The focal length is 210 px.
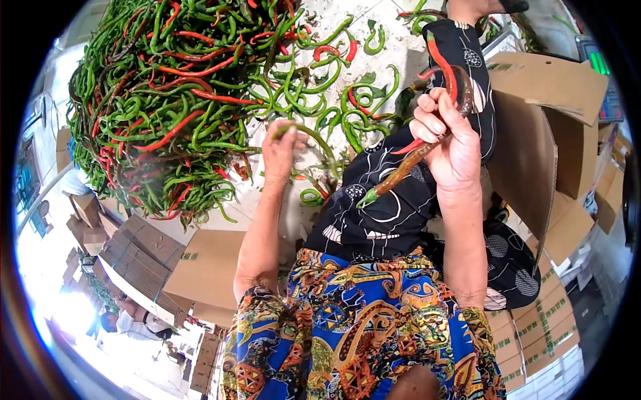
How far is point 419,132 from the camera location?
0.207 m

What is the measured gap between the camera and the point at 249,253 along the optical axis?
354 millimetres

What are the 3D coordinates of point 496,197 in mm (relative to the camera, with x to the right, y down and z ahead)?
(636, -16, 572)

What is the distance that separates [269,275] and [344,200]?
19.8 centimetres

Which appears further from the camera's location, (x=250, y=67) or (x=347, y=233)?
(x=250, y=67)

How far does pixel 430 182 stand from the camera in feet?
0.843

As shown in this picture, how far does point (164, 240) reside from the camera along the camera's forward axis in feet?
2.497

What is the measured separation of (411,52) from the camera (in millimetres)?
372

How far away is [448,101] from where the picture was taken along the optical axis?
0.167m

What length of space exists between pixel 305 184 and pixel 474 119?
47.6cm

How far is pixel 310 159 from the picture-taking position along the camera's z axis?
56.0 cm

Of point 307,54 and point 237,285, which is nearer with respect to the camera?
point 237,285

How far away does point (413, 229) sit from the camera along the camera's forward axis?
30.9 cm

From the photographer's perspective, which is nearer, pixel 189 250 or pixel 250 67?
pixel 250 67

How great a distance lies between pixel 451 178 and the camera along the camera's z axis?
0.213 metres

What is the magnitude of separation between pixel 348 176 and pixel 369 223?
134 mm

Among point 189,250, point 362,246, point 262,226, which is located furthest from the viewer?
point 189,250

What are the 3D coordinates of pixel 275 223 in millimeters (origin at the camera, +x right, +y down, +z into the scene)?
(-100, 41, 390)

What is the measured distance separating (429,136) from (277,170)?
0.872 ft

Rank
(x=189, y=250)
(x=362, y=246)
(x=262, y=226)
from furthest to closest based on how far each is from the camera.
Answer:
(x=189, y=250), (x=262, y=226), (x=362, y=246)

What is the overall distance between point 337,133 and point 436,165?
33.9 centimetres

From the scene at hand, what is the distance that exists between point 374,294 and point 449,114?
22.7 cm

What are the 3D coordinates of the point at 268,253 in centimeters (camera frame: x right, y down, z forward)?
(-11.0, 9.7, 36.7)
